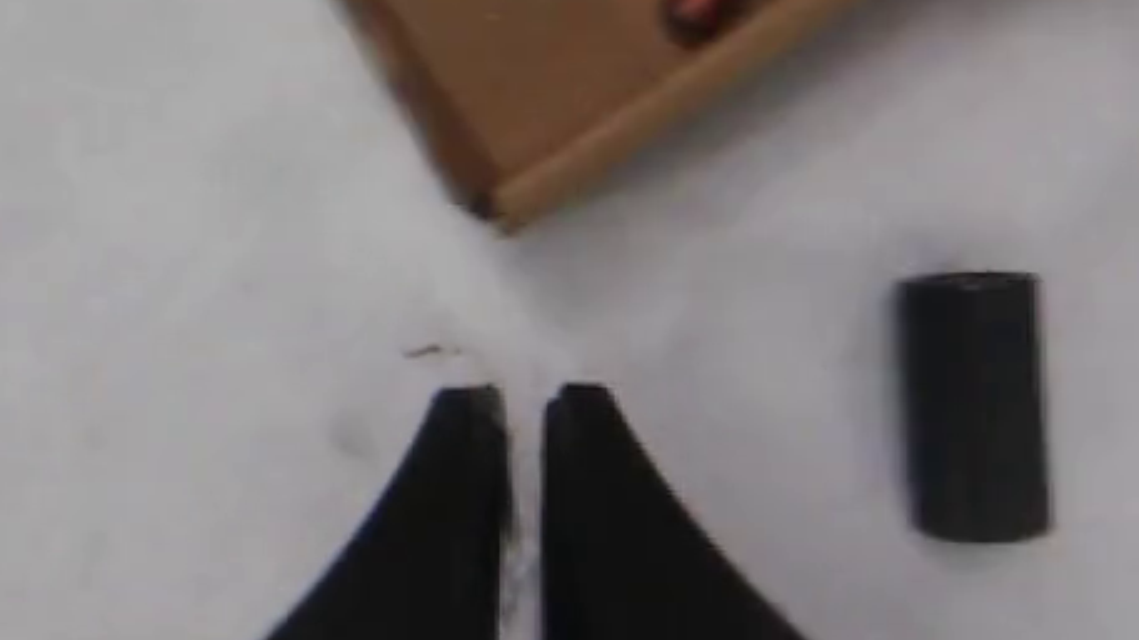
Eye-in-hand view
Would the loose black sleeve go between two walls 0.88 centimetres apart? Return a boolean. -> False
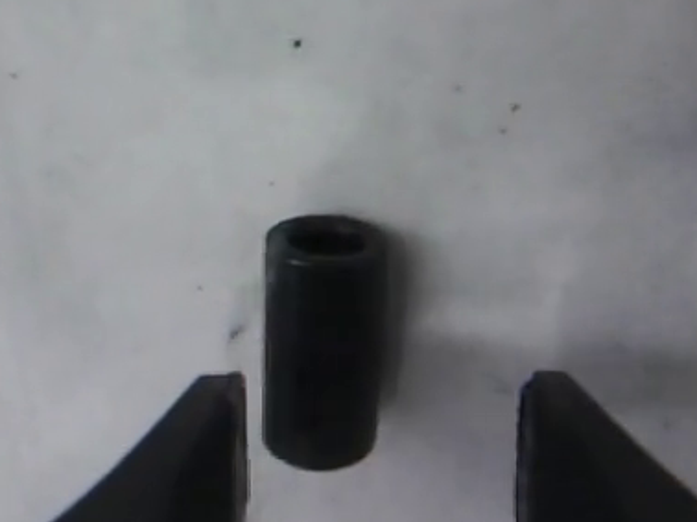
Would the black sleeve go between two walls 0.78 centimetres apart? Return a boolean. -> False
